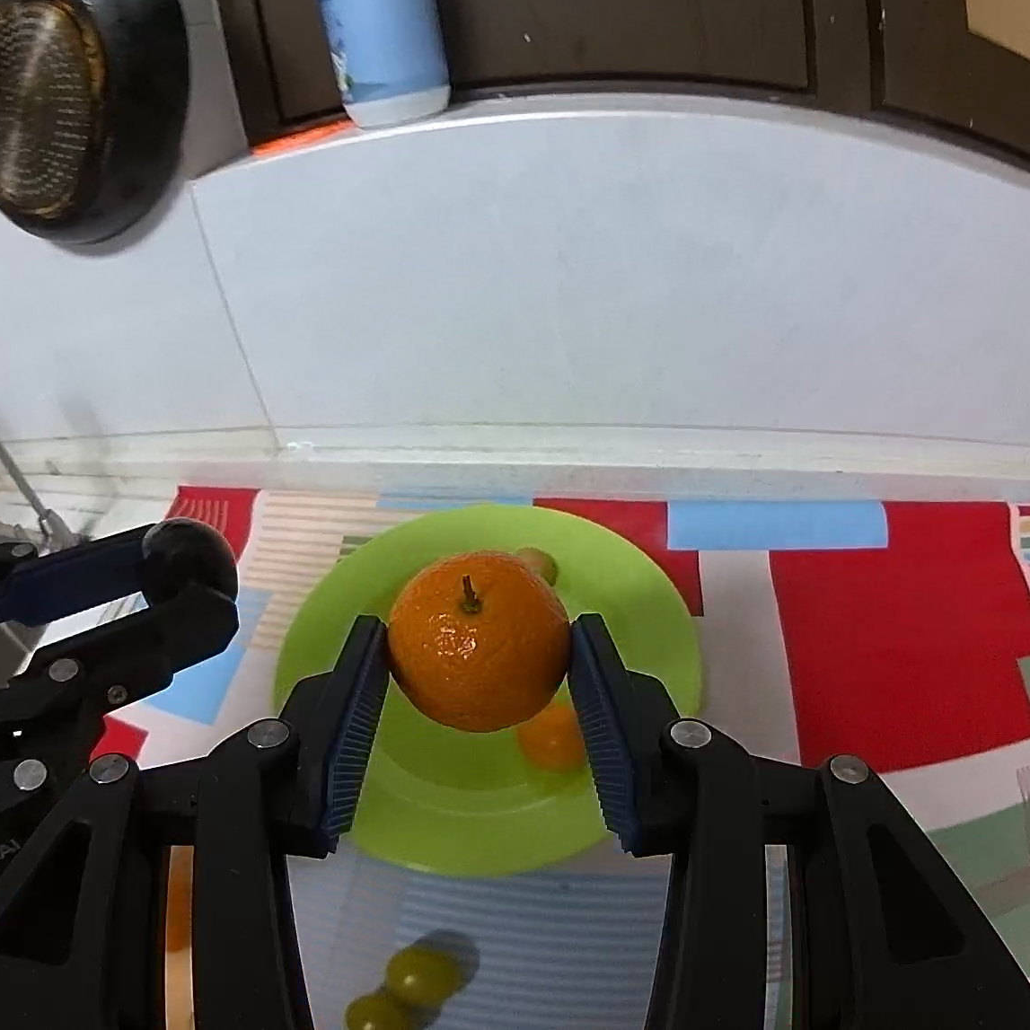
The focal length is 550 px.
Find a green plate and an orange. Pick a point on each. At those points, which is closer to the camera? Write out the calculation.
Green plate: pixel (447, 800), depth ≈ 22.2 cm
Orange: pixel (477, 626), depth ≈ 10.4 cm
Comparison: 10.4 < 22.2
Closer: orange
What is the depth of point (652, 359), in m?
0.296
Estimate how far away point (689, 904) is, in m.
0.043
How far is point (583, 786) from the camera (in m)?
0.215
